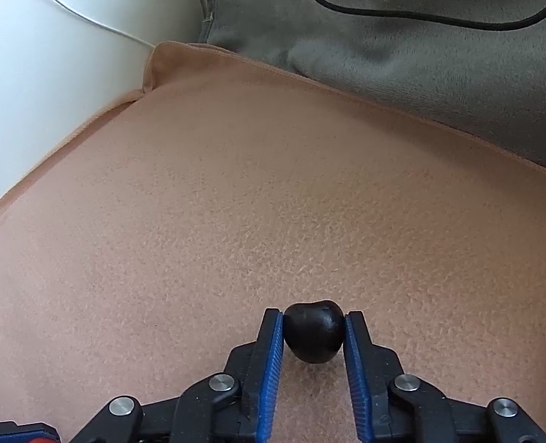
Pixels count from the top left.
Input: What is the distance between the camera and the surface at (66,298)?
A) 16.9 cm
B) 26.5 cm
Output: A) 16.9 cm
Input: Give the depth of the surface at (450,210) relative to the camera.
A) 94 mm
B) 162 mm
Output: B) 162 mm
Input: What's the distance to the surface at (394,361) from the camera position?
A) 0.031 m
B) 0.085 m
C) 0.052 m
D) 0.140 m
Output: B) 0.085 m
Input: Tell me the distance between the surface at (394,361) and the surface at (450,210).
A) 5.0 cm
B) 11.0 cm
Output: B) 11.0 cm
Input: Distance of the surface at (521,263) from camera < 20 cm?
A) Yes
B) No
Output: A) Yes
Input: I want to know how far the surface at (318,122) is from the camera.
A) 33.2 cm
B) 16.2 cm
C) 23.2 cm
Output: C) 23.2 cm
